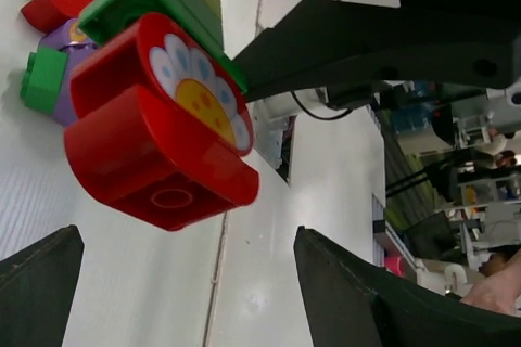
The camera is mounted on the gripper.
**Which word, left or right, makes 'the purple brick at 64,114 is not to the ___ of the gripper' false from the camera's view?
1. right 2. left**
2

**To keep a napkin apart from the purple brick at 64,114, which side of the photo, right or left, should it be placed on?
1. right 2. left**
1

